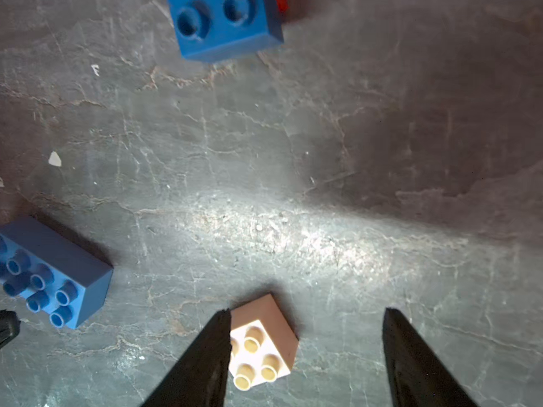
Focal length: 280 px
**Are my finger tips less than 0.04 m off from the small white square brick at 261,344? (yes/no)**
no

